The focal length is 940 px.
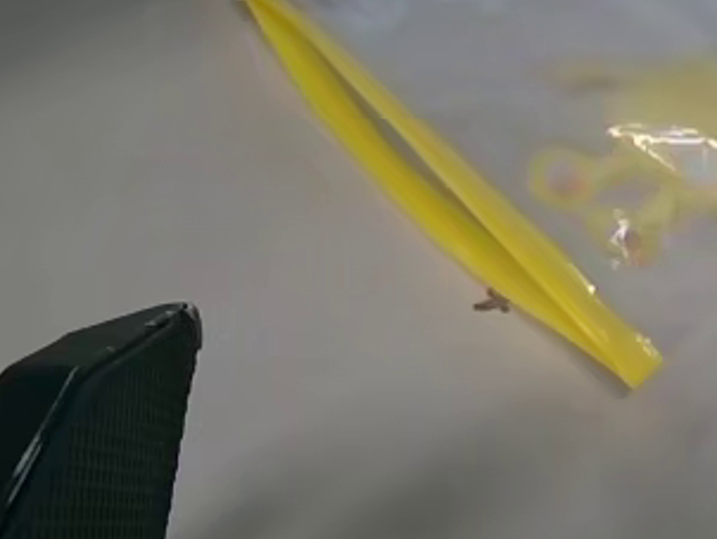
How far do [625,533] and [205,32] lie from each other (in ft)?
0.591

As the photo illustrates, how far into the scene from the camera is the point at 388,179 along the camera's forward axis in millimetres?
244

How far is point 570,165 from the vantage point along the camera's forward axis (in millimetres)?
249

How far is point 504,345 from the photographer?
0.213 meters

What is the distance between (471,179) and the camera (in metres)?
0.244

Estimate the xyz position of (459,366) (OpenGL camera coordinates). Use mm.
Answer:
(23, -22, -209)

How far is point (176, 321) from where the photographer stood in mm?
98

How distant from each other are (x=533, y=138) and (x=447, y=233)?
43 mm

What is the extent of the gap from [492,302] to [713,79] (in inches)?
4.47

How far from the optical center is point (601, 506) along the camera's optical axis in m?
0.183

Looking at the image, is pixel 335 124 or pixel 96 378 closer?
pixel 96 378

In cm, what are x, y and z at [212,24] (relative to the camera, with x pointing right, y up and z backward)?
(-4.2, 7.1, -27.4)

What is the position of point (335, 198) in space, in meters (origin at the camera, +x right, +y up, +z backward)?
(-0.005, 0.018, -0.239)

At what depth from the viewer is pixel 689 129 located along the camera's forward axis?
260 mm

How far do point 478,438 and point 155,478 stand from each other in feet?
0.381

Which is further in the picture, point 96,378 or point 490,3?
point 490,3

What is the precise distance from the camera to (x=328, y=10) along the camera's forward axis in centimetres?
28.0

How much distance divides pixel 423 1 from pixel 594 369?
13.3 cm

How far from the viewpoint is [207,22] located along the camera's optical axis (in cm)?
27.5
